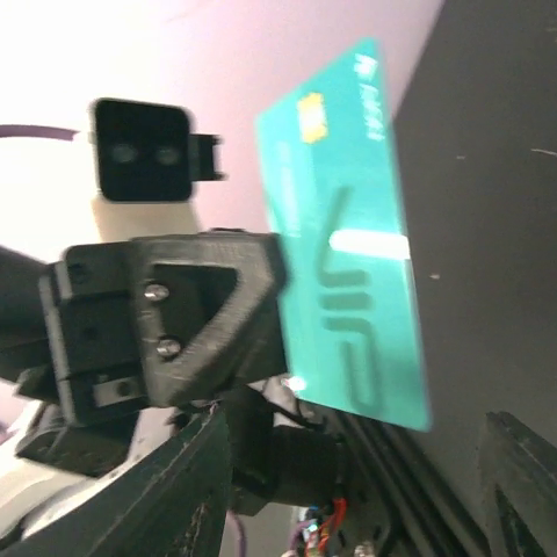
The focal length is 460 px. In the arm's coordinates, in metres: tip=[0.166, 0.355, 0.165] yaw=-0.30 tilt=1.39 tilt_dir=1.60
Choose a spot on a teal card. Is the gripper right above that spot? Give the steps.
Teal card: at (331, 176)
Going straight down, the gripper lands: right of the image
Offset right in the image ≈ 0.022 m (as if seen from straight overhead; perspective puts the point's pixel left of the landing spot)
Offset up in the image ≈ 0.054 m
Image right, in the arm's axes = (cos(yaw), sin(yaw)) = (cos(-0.30), sin(-0.30)) = (0.955, -0.296)
Image up, in the arm's axes = (-sin(yaw), cos(yaw)) = (0.296, 0.955)
Move = offset right · image right + offset up · image up = 0.022 · (0.955, -0.296) + 0.054 · (0.296, 0.955) = (0.037, 0.045) m
New position = tip + move = (0.166, 0.355) + (0.037, 0.045) = (0.203, 0.400) m
Distance to move = √(0.037² + 0.045²) = 0.058 m
Lined up (within 0.02 m)? 0.058 ≥ 0.02, so no
